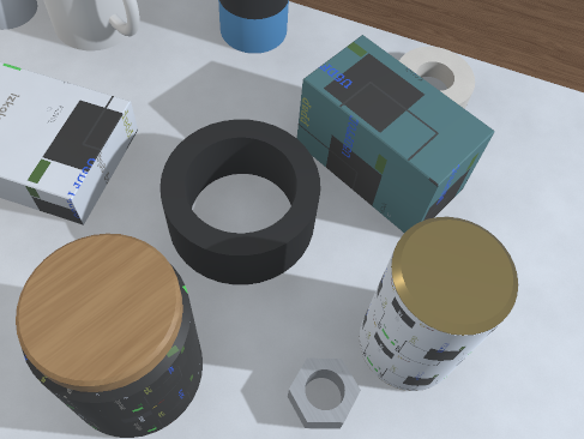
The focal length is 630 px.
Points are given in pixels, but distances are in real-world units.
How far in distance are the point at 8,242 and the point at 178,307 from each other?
7.99 inches

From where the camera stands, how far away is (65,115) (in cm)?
45.8

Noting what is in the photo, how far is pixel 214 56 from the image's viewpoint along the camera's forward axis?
1.777 ft

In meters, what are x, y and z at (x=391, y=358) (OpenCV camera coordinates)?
(0.059, 0.081, 0.374)

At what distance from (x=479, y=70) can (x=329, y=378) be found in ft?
1.01

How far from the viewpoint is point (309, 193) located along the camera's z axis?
425 mm

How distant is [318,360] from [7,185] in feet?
0.80

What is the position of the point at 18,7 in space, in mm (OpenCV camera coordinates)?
(-231, -179, 529)

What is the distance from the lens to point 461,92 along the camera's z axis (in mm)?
513

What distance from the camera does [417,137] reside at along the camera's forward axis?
1.364ft

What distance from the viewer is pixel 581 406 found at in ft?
1.36

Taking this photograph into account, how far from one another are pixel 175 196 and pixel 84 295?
12.5 centimetres

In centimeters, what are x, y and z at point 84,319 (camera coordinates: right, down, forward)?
(-9.8, 4.7, 30.2)

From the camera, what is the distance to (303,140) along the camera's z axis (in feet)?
1.61

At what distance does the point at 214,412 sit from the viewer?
402 mm

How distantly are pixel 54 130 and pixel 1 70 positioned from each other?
73 mm

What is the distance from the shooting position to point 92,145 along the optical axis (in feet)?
1.47
